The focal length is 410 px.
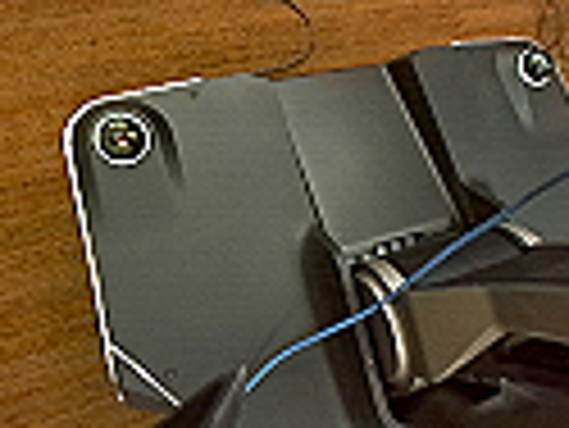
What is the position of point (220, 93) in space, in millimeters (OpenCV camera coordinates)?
(-68, -130, 448)

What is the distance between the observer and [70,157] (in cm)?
40.5

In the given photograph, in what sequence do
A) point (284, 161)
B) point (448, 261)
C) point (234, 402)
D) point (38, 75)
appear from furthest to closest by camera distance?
point (38, 75) > point (284, 161) > point (448, 261) > point (234, 402)

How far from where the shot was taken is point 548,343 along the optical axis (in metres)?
0.281

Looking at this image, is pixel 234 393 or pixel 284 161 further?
pixel 284 161

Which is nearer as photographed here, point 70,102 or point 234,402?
point 234,402

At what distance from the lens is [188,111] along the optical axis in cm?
43.7

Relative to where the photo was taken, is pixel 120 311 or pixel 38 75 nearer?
pixel 120 311

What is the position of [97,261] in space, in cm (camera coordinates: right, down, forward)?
(-17.1, 4.4, 38.7)

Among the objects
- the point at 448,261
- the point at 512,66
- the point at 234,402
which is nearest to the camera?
the point at 234,402

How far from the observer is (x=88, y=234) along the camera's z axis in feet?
1.282

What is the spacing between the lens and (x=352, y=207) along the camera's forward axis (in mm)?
476

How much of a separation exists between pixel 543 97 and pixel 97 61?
27.32 inches

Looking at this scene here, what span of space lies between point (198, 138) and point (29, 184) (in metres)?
0.378

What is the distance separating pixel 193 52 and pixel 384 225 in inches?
19.16

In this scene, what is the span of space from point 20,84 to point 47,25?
11.3cm

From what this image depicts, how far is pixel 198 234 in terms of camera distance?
409 mm

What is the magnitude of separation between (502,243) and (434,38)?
0.651m

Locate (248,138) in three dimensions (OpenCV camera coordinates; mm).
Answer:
(-38, -80, 442)

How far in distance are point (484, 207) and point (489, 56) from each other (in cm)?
22.2

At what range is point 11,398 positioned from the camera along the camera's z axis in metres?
0.613

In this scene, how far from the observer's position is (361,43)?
0.817 meters

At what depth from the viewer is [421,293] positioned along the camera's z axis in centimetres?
31.6
